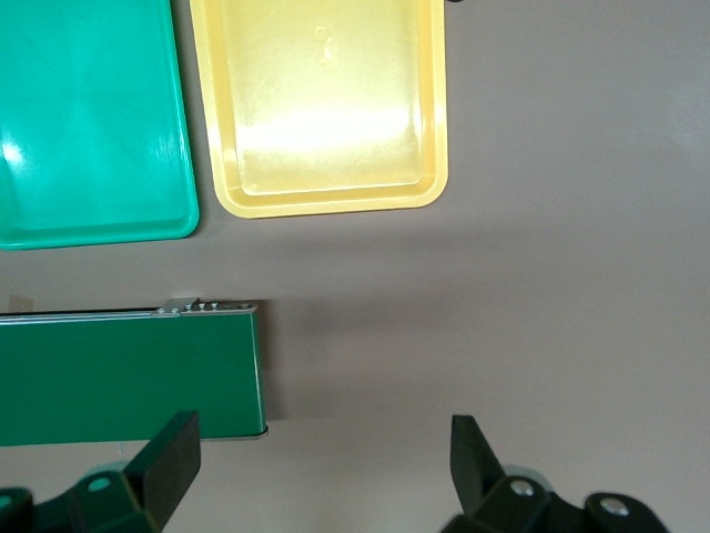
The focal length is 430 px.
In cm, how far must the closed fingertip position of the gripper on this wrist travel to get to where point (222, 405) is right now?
37.8

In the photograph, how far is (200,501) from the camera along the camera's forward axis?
60.2cm

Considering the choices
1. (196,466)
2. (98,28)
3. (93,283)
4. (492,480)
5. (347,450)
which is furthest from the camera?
(347,450)

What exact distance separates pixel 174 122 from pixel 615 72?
0.513 metres

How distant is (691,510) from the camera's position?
24.42 inches

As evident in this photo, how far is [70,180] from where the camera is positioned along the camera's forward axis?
50.4cm

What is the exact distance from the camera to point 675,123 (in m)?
0.506

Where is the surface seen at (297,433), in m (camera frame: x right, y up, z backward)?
(-0.082, -0.225, -0.583)

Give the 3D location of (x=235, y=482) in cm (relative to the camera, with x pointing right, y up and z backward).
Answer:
(-17.1, -30.0, -59.7)

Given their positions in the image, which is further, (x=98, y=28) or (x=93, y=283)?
(x=93, y=283)

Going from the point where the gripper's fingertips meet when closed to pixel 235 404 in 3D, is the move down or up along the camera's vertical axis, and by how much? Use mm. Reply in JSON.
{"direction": "down", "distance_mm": 99}

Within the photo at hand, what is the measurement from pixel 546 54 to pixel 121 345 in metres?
0.583

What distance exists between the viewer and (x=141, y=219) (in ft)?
1.693

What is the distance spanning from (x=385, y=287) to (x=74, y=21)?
1.515 feet

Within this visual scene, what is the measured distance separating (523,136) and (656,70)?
0.550ft

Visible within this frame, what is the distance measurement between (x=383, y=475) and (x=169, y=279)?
393 mm

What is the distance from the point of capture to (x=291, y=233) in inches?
20.67

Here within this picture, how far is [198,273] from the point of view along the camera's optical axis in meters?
0.533

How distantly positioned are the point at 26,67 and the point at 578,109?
633mm

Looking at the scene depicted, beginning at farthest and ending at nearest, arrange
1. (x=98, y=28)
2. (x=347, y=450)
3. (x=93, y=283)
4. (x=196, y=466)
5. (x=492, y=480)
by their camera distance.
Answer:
(x=347, y=450) > (x=93, y=283) > (x=98, y=28) > (x=196, y=466) > (x=492, y=480)

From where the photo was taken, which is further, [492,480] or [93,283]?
[93,283]

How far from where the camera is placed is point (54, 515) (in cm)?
10.1

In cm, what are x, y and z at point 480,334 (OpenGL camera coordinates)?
(16.0, -8.6, -55.8)

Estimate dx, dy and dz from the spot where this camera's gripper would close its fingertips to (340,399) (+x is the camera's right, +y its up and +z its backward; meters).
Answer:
(-0.013, -0.115, -0.410)

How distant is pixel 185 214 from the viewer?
50.9 cm

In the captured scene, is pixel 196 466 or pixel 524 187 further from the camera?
pixel 524 187

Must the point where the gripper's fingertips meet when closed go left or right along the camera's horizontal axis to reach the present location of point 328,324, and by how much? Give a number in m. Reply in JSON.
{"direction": "left", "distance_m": 0.026}
